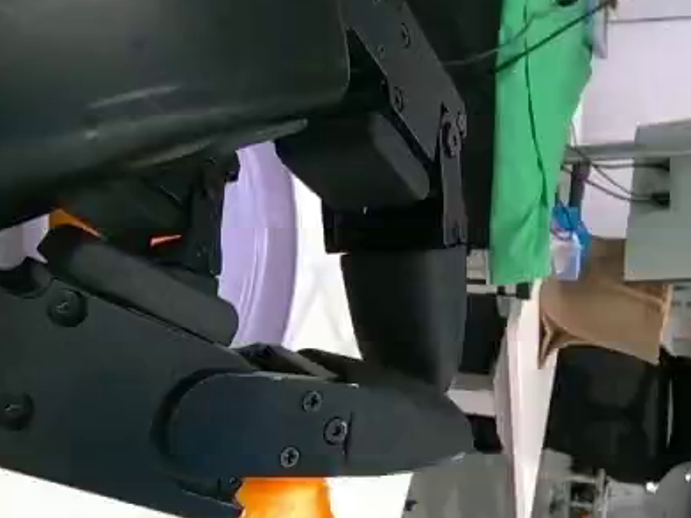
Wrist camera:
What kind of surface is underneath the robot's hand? A white tabletop
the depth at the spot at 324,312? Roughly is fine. approx. 53 centimeters
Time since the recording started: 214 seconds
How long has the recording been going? The recording has been going for 214 seconds.
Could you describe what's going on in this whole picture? Black mechanical fingers fill much of the view, with a lavender rounded dish and some bright orange bits partly hidden behind them on a white surface. The view is turned sideways, and the background on the right looks like a cluttered room with a green cloth, cables and dark furniture.
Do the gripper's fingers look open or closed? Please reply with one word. Closed
